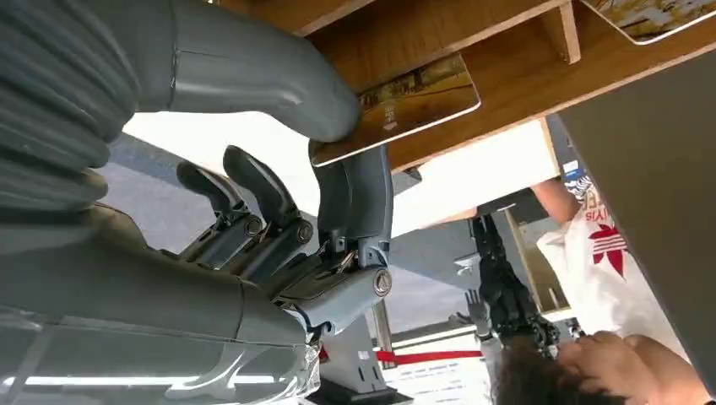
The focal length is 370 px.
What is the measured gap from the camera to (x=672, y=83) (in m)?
0.218

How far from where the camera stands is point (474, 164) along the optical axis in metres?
0.449

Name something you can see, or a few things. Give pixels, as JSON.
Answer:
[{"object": "gold-printed card", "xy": [404, 105]}]

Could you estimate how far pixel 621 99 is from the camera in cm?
23.2

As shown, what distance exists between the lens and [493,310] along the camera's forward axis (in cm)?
185.6

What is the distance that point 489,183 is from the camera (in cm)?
49.8

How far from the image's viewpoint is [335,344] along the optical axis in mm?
1226

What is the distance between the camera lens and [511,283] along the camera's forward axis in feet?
6.516

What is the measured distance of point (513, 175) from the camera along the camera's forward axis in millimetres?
480
